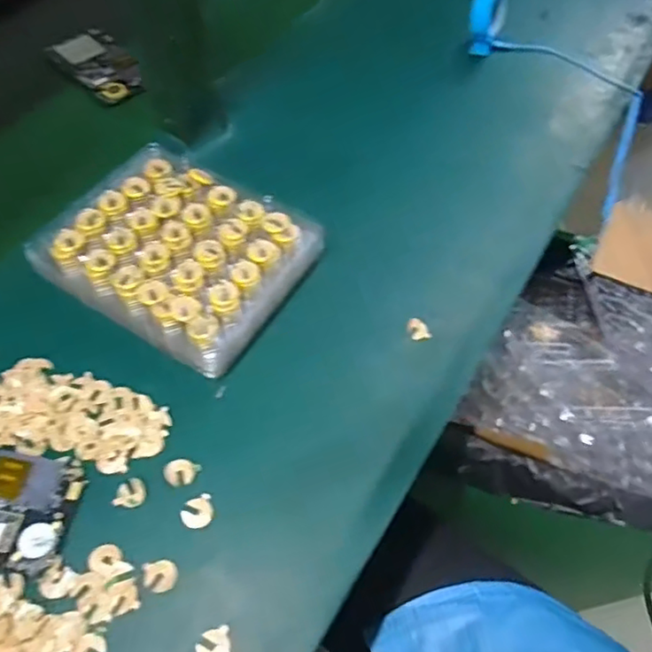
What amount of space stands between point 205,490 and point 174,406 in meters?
0.064

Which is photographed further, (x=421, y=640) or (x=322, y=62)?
(x=322, y=62)

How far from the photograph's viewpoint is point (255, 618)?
0.341 m

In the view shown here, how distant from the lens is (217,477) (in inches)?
15.13

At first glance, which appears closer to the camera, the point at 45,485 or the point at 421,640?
the point at 45,485

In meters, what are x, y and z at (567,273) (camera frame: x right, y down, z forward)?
(0.269, -0.059, 0.662)

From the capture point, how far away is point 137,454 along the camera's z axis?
38.7cm

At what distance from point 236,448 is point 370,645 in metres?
0.270

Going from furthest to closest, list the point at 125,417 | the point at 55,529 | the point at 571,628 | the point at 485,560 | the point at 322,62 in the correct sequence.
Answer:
the point at 322,62, the point at 485,560, the point at 571,628, the point at 125,417, the point at 55,529

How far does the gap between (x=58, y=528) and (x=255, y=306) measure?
19.1 centimetres

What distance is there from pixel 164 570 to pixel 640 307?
0.524 meters

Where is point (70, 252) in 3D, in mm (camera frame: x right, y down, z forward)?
(-188, -54, 436)

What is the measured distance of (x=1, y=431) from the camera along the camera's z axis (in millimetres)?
394

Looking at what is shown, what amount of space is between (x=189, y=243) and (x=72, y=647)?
0.882 feet

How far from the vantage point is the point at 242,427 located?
407 mm

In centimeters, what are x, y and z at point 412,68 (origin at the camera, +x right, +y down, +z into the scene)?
(10.0, -29.7, 68.5)

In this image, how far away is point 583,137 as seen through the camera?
1.979 ft

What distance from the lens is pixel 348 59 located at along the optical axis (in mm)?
694

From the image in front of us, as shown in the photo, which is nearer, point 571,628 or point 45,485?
point 45,485

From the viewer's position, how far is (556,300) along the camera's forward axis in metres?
0.669

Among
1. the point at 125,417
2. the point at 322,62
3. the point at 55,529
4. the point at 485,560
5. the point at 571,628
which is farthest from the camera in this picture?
the point at 322,62

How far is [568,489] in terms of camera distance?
0.534 metres

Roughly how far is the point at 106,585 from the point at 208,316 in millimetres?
176
